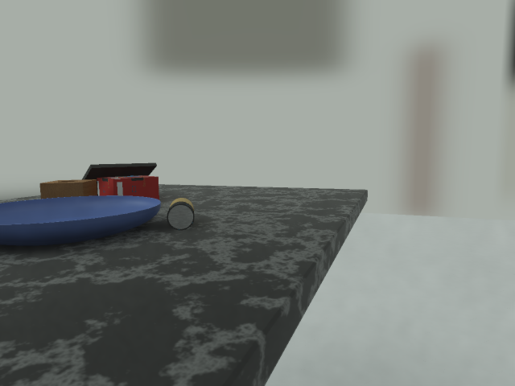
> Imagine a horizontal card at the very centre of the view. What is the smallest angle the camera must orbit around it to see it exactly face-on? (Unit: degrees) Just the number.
84
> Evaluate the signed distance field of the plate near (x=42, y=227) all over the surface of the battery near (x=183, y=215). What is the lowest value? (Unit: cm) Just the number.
1
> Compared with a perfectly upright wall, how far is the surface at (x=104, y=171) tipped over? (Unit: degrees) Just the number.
58
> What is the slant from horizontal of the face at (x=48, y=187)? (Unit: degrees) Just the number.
89
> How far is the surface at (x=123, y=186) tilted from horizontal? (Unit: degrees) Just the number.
90
